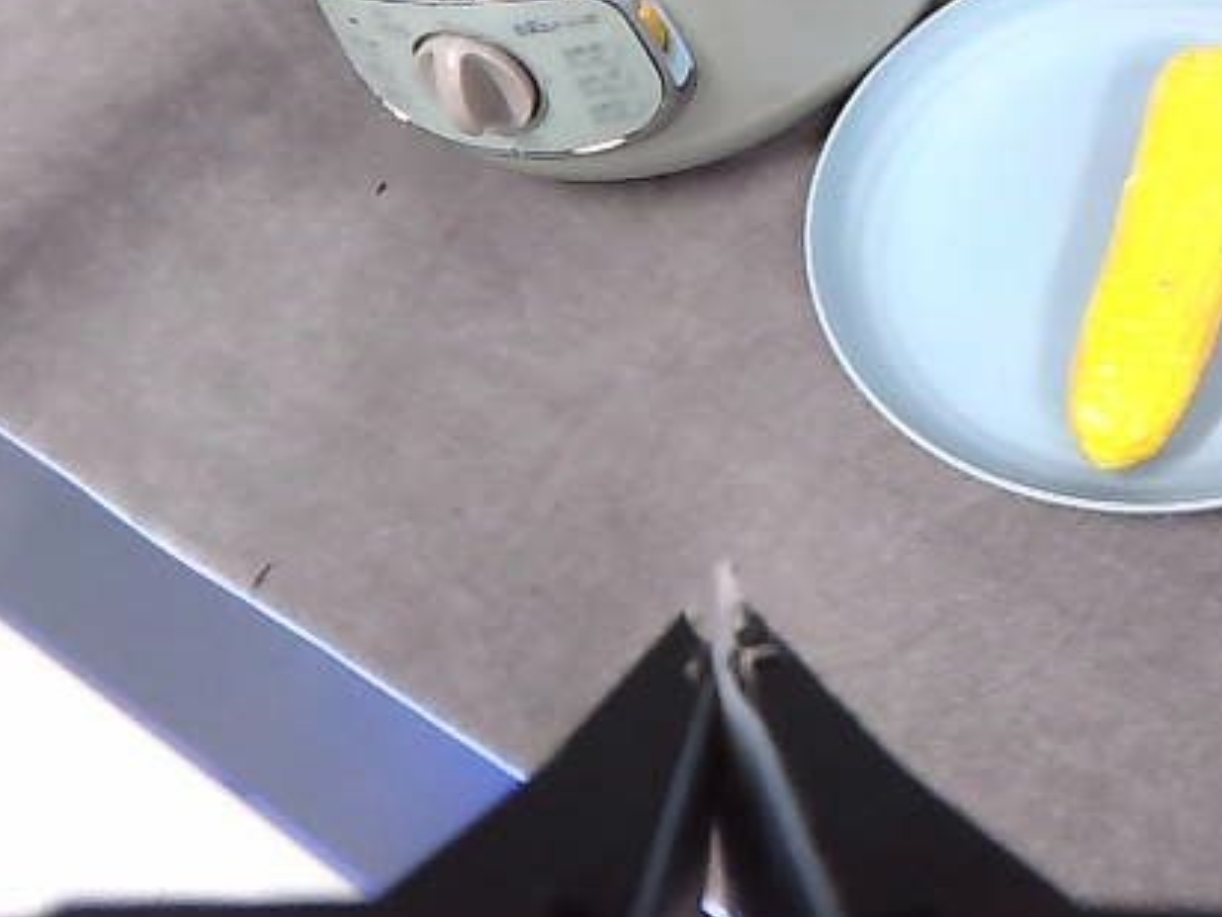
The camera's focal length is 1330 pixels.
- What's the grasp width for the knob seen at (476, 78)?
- About 3.7 cm
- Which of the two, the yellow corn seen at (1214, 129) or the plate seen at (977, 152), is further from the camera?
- The plate
